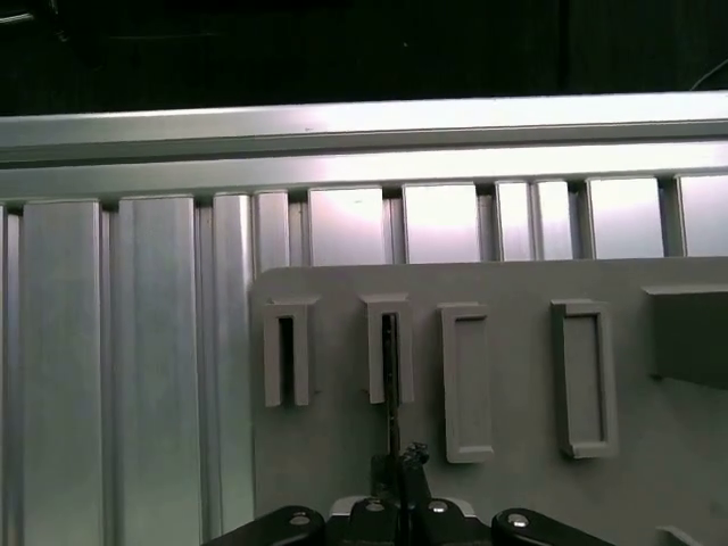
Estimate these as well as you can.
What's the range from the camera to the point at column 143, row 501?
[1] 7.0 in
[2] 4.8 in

[1]

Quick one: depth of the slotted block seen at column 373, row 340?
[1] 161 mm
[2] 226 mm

[1]

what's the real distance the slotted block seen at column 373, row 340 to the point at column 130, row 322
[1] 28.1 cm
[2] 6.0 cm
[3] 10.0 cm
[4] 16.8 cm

[3]

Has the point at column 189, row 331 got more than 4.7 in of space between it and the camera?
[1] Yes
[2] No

[1]

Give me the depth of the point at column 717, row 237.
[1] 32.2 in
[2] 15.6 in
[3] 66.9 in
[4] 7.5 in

[4]

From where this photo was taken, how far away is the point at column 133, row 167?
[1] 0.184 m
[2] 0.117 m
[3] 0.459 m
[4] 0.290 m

[1]

